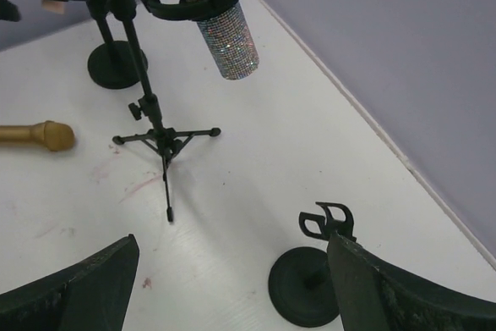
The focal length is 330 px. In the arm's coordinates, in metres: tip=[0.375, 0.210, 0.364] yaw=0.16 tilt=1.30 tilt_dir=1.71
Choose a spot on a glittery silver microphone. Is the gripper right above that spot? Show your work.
Glittery silver microphone: at (226, 32)
Going straight down, the gripper lands at: (225, 317)
Error right in the image ≈ -0.006 m
Error up in the image ≈ 0.190 m
Image right, in the arm's axes = (cos(yaw), sin(yaw)) = (cos(0.16), sin(0.16)) = (0.987, 0.159)
Image up, in the arm's axes = (-sin(yaw), cos(yaw)) = (-0.159, 0.987)
Move = error right × image right + error up × image up = -0.006 × (0.987, 0.159) + 0.190 × (-0.159, 0.987) = (-0.036, 0.187) m
Target = tip + move = (0.375, 0.210) + (-0.036, 0.187) = (0.339, 0.397) m
Length of the move = √((-0.036)² + 0.187²) = 0.190 m
Lined up (within 0.02 m)? 0.190 ≥ 0.02, so no
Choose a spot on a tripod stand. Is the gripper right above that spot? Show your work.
Tripod stand: at (168, 145)
Going straight down, the gripper lands at: (225, 317)
Error right in the image ≈ -0.088 m
Error up in the image ≈ 0.232 m
Image right, in the arm's axes = (cos(yaw), sin(yaw)) = (cos(0.16), sin(0.16)) = (0.987, 0.159)
Image up, in the arm's axes = (-sin(yaw), cos(yaw)) = (-0.159, 0.987)
Move = error right × image right + error up × image up = -0.088 × (0.987, 0.159) + 0.232 × (-0.159, 0.987) = (-0.124, 0.215) m
Target = tip + move = (0.375, 0.210) + (-0.124, 0.215) = (0.251, 0.425) m
Length of the move = √((-0.124)² + 0.215²) = 0.248 m
Lined up (within 0.02 m)? 0.248 ≥ 0.02, so no
